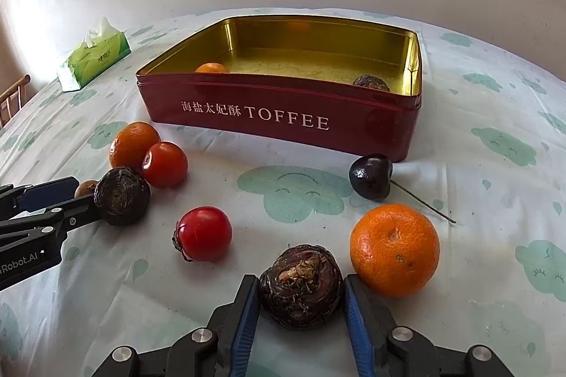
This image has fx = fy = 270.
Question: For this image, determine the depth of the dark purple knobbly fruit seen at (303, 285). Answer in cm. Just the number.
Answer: 10.7

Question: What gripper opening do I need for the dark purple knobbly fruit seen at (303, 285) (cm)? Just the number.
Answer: 3.7

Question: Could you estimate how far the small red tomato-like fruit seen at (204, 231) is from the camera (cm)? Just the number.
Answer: 12.5

